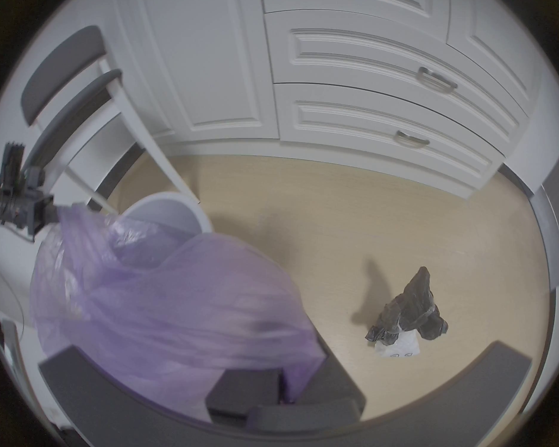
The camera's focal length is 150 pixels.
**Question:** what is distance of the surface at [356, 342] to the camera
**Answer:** That's 25.3 centimeters.

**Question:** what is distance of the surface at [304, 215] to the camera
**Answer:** That's 41.9 centimeters.

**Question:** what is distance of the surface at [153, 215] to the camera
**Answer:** That's 19.3 centimeters.

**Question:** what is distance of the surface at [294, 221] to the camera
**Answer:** That's 41.1 centimeters.

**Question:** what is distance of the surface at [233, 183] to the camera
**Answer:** That's 51.0 centimeters.

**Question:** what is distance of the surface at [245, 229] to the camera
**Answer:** That's 41.5 centimeters.

